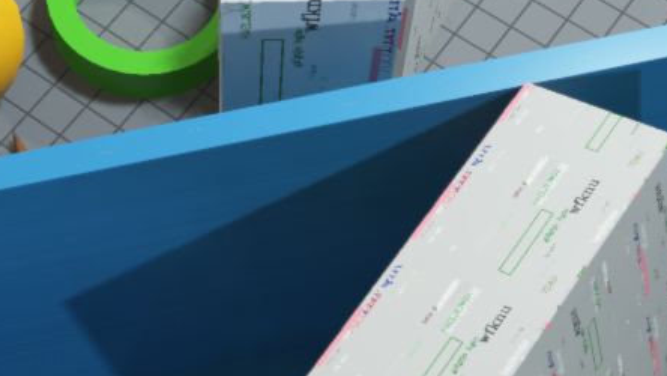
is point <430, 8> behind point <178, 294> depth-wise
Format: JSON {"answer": true}
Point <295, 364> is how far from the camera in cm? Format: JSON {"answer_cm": 77.5}
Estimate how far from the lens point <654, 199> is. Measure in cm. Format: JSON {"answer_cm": 57.3}
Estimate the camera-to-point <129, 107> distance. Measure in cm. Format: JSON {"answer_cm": 83.5}
